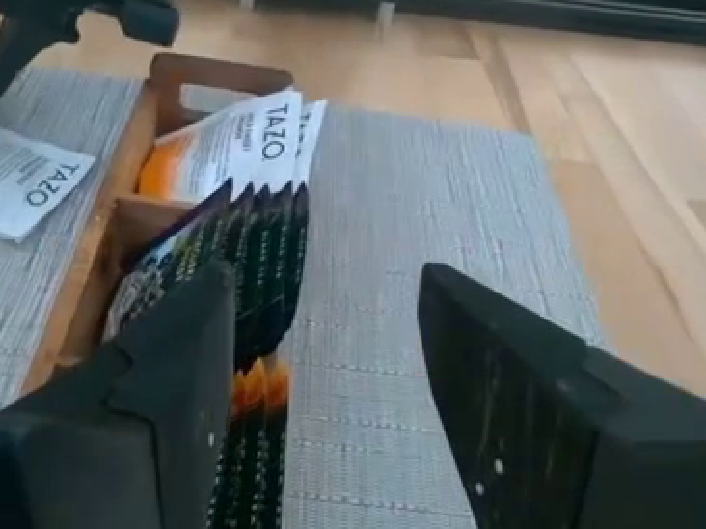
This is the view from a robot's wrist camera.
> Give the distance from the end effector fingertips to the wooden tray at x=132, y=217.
16.8 centimetres
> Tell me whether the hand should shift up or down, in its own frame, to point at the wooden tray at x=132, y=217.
down
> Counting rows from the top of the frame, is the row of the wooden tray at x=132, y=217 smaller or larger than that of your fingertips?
smaller
